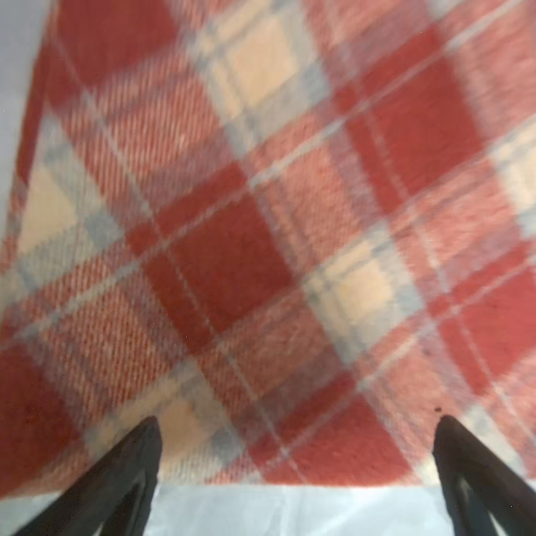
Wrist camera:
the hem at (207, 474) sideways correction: Left 3.9 cm
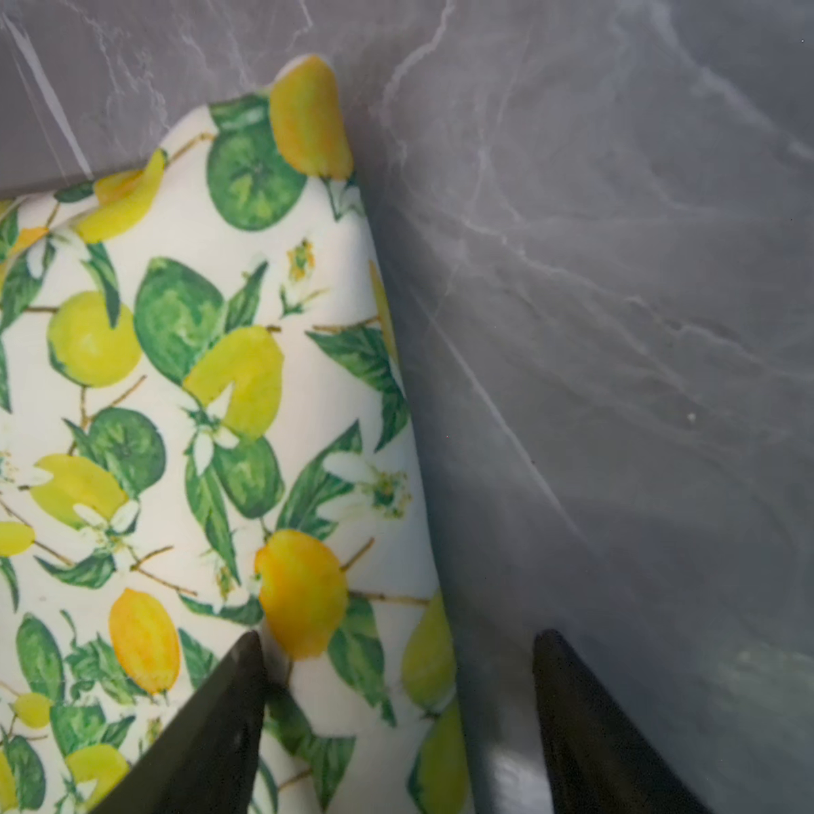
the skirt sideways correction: Left 5.2 cm
